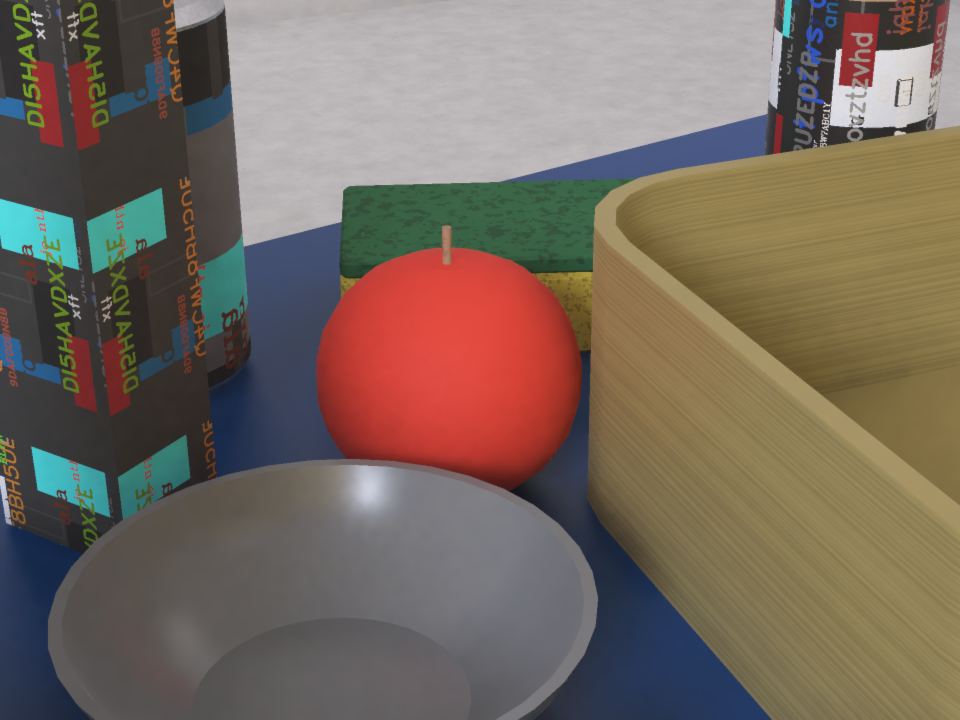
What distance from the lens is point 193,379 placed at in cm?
43.9

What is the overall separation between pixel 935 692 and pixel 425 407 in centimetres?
15.7

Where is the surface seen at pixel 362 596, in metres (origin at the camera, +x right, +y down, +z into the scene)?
(-0.029, 0.058, 0.413)

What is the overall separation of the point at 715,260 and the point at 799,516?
0.458ft

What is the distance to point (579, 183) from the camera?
588 mm

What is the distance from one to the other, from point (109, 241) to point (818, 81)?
230 mm

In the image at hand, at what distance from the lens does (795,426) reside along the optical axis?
1.140 feet

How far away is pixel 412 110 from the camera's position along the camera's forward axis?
3.377 metres

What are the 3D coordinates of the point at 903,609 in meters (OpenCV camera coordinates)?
(0.081, 0.048, 0.321)

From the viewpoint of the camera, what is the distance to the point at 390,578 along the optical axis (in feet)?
1.358

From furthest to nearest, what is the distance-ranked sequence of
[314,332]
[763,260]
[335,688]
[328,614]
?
[314,332] > [763,260] > [328,614] > [335,688]

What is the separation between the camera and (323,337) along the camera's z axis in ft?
1.483

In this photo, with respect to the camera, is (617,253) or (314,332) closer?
(617,253)

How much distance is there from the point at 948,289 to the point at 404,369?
188 mm

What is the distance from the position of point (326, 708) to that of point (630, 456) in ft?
0.341

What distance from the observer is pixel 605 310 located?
428 millimetres

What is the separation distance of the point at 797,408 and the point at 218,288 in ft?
0.723

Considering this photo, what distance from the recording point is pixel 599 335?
1.430 ft

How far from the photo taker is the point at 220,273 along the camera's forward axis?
50.7 centimetres

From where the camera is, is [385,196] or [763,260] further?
[385,196]

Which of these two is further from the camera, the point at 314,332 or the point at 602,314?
the point at 314,332

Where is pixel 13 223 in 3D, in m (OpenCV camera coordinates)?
(-0.113, -0.033, 0.405)

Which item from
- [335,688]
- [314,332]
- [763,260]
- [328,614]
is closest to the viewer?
[335,688]
